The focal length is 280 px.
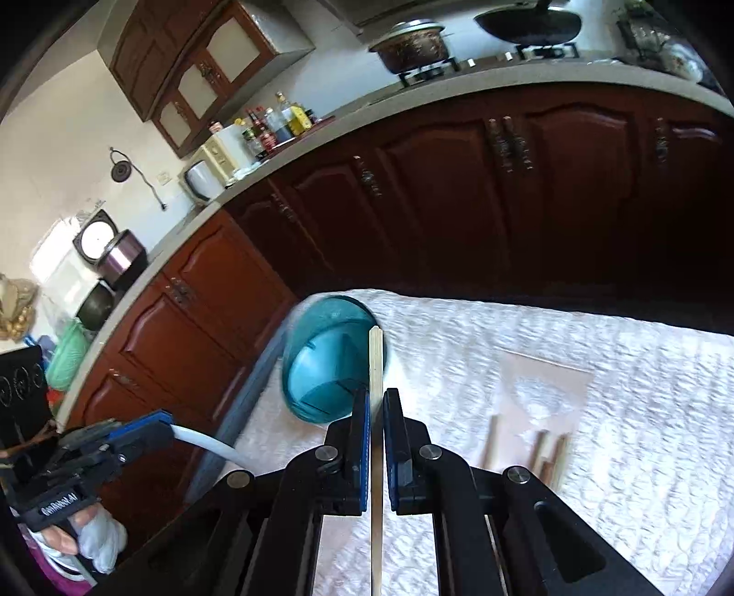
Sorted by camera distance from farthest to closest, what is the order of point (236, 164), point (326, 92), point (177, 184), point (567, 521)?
point (177, 184) → point (236, 164) → point (326, 92) → point (567, 521)

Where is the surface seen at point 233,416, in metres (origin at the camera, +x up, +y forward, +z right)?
(-0.445, 1.224, -0.669)

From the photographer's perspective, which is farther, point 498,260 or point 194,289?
point 194,289

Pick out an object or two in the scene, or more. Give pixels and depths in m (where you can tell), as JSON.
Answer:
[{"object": "quilted white tablecloth", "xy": [619, 412]}, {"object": "pale wooden chopstick", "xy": [376, 361]}, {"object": "teal-rimmed white utensil cup", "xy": [328, 361], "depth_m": 0.313}]

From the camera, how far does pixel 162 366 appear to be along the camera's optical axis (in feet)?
3.093

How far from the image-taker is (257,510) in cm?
5.7

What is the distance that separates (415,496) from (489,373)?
0.260 m

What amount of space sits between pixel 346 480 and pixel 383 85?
4.529ft

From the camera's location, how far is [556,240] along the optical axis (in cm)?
65.5

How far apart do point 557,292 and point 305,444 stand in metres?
0.888

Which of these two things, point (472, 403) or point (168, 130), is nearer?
point (472, 403)

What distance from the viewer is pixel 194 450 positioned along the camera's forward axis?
107.2 cm

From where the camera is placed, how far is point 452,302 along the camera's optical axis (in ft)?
1.091

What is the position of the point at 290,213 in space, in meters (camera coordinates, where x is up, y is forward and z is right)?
(0.441, 1.012, -0.310)

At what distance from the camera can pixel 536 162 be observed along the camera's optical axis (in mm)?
517

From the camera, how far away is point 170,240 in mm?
1003

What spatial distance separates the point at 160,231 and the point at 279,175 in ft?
3.319

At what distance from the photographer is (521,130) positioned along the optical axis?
0.472 meters
